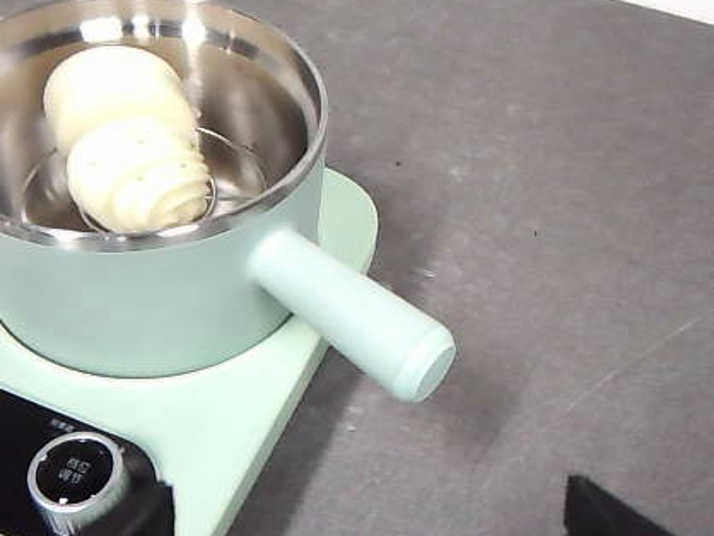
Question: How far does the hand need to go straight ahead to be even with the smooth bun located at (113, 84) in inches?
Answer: 9.6 inches more.

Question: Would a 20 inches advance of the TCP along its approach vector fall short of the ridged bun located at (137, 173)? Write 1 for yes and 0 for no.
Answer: 0

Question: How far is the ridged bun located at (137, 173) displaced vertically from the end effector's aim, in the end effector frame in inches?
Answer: Target offset 0.6 inches up.

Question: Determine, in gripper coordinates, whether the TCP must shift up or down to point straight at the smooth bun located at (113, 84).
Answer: You'd move up.

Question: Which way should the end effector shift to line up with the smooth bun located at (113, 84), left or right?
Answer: I'd say left.

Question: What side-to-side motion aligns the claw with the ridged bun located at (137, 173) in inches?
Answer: Should be 3.6 inches left.

